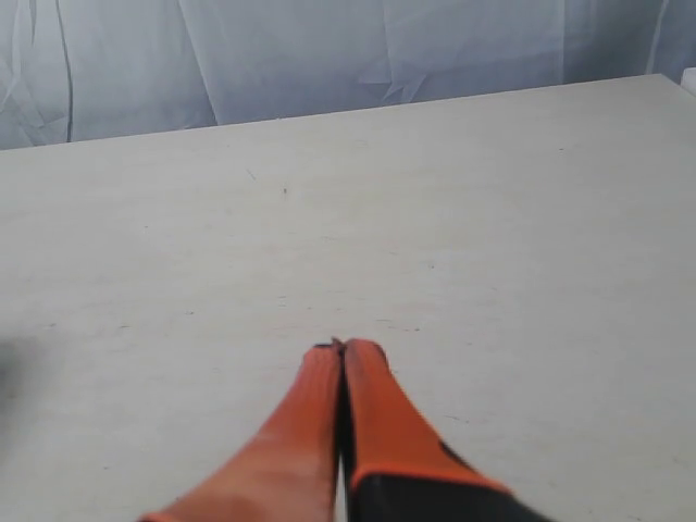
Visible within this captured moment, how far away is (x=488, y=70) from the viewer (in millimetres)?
700

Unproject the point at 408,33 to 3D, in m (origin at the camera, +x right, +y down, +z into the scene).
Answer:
(0.078, -0.257, 0.676)

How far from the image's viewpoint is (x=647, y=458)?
0.880ft

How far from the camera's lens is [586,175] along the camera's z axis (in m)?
0.479

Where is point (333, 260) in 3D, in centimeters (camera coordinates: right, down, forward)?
(-1.0, 1.8, 42.5)

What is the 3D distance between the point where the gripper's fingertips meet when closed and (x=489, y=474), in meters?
0.189

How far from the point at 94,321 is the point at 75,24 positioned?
17.99 inches

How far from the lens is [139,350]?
372mm

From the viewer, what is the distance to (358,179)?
1.719 feet

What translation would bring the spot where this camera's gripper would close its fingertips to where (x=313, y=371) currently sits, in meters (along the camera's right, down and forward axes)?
(-0.006, -0.007, -0.020)

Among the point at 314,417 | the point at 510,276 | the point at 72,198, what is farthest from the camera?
the point at 72,198

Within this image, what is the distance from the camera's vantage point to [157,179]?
0.574m

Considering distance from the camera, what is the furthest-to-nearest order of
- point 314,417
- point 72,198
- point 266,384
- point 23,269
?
point 72,198 → point 23,269 → point 266,384 → point 314,417

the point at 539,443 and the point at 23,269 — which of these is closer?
the point at 539,443

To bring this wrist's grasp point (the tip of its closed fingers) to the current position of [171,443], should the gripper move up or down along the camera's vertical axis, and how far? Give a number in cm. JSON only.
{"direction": "down", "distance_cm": 8.5}

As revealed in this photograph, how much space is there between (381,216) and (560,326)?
17.9 cm

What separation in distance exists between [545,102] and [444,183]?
0.201m

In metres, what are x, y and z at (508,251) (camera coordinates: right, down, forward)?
(0.123, 0.011, 0.407)

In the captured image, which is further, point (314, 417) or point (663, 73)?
point (663, 73)

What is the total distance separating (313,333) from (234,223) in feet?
0.543

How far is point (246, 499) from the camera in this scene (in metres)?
0.063

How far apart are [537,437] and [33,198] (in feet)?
1.769

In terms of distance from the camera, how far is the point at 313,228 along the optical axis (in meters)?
0.465

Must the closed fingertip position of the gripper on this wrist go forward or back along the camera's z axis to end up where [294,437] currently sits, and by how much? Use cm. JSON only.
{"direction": "back", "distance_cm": 4.2}

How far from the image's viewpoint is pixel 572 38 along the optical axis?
0.675m

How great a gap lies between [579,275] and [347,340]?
169 millimetres

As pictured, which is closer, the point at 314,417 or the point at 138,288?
the point at 314,417
